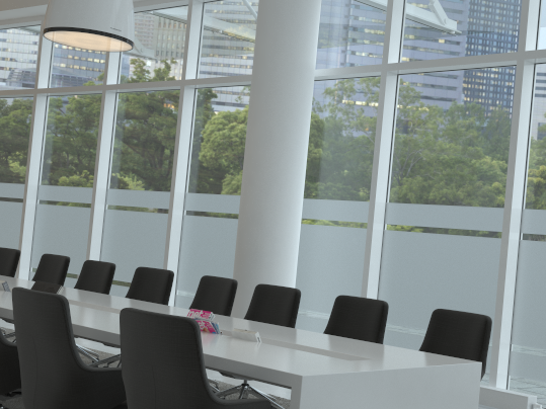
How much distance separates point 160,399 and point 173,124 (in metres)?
8.01

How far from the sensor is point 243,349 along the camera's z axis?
4.67 m

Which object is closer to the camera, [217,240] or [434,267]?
[434,267]

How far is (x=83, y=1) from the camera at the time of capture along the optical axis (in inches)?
338

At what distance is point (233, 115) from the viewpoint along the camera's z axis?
10.9 m

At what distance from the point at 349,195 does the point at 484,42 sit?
215cm

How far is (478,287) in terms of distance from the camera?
8.22 m

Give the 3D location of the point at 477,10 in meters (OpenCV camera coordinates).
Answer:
(1.96, -1.86, 8.53)

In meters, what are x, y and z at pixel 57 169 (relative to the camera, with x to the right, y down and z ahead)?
(-3.11, -0.50, 13.22)

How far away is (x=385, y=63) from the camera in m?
9.09

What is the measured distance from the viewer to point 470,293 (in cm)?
828

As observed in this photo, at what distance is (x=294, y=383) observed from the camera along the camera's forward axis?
3.97 metres

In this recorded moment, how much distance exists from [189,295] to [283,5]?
3.85 m

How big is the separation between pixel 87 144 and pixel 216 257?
3109 millimetres

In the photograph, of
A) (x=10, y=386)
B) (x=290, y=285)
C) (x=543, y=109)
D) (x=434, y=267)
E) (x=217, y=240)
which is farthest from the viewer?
(x=217, y=240)

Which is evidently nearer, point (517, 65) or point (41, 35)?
point (517, 65)

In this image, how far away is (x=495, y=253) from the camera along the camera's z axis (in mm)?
8126

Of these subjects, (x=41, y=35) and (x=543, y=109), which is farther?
(x=41, y=35)

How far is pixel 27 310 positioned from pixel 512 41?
5.46 m

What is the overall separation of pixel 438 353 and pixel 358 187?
3.87 meters

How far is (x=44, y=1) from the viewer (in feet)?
42.1

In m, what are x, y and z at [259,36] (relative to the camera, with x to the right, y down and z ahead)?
(-0.13, -1.73, 9.36)

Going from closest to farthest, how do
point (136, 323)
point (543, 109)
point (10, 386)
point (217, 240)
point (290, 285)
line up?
point (136, 323) → point (10, 386) → point (543, 109) → point (290, 285) → point (217, 240)
